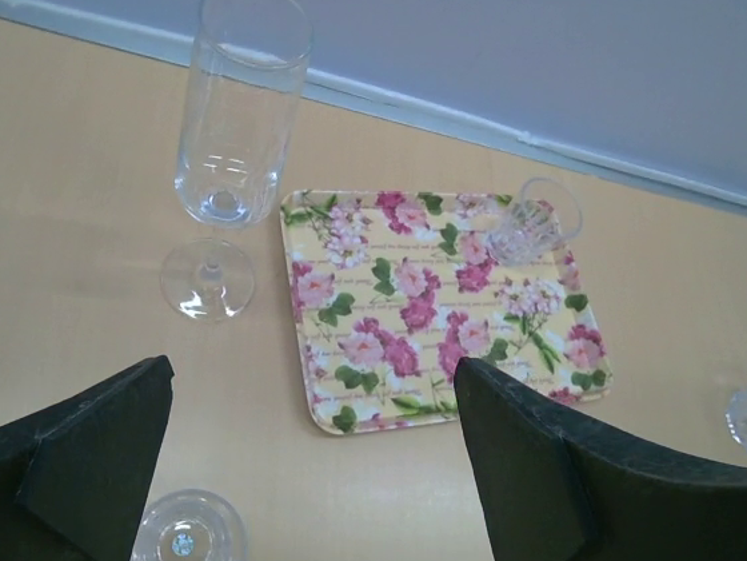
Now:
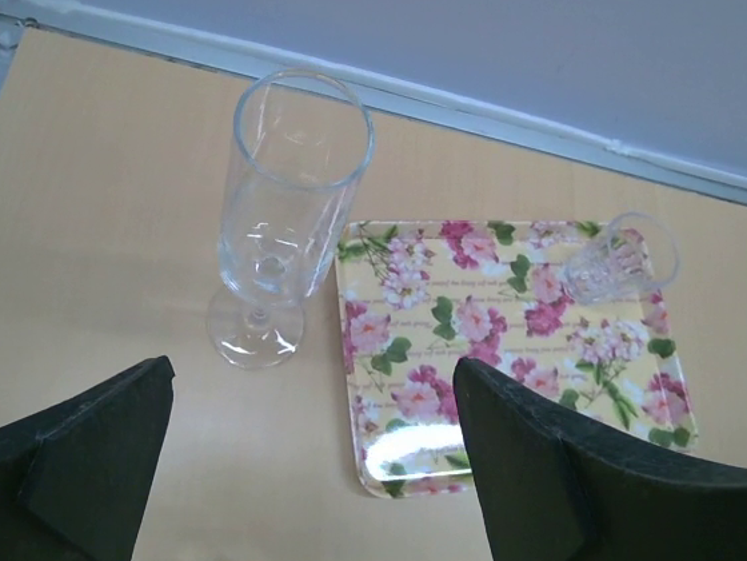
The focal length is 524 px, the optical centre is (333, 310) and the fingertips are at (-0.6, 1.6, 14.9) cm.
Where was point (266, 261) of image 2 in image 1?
[219, 194]
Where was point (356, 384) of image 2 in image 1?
[305, 334]
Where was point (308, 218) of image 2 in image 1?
[257, 145]
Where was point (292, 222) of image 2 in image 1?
[242, 151]
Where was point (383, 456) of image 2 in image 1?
[333, 399]
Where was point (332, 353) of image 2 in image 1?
[281, 307]
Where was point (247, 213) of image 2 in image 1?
[202, 138]
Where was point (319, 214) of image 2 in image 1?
[267, 141]
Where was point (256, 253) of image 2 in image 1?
[211, 181]
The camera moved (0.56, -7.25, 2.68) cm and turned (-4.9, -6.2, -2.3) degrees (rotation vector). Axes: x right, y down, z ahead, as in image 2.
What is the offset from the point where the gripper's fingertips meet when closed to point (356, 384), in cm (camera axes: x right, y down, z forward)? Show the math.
Match in image 1: (305, 334)
Lens distortion: small
Without the rotation = (305, 334) rotated by (4.9, 6.2, 2.3) degrees = (362, 289)
Disparity in y = 289 - 384 = -95 px
Pixels from centre = 289 - 310 = -21 px
Depth = (focal length · move down - pixels from centre · move ahead) / disparity = (524 · (-7.25) - (-21) · 2.68) / (-95) = (-3799 - (-56.28)) / (-95) = -3742.72 / (-95) = 39.4 cm
Right of the camera = (x - centre x) · depth / focal length = (356 - 333) · 39.4 / 524 = 1.7 cm
Down from the camera = (y - centre y) · depth / focal length = (384 - 310) · 39.4 / 524 = 5.6 cm
From the fingertips = (right, down, depth) - fingertips = (1.7, 5.6, 39.4) - (-0.6, 1.6, 14.9) = (2.3, 4.0, 24.5) cm
If I closed now, would that point be between the fingertips? no
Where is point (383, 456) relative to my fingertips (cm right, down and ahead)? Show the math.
Match in image 1: (333, 399)
Lens distortion: small
Without the rotation = (333, 399) rotated by (4.9, 6.2, 2.3) degrees = (387, 355)
Disparity in y = 355 - 456 = -101 px
Pixels from centre = 355 - 310 = 45 px
Depth = (focal length · move down - pixels from centre · move ahead) / disparity = (524 · (-7.25) - 45 · 2.68) / (-101) = (-3799 - 120.6) / (-101) = -3919.6 / (-101) = 38.8 cm
Right of the camera = (x - centre x) · depth / focal length = (383 - 333) · 38.8 / 524 = 3.7 cm
Down from the camera = (y - centre y) · depth / focal length = (456 - 310) · 38.8 / 524 = 10.8 cm
From the fingertips = (right, down, depth) - fingertips = (3.7, 10.8, 38.8) - (-0.6, 1.6, 14.9) = (4.3, 9.2, 23.9) cm
If I closed now, would that point be between the fingertips? no
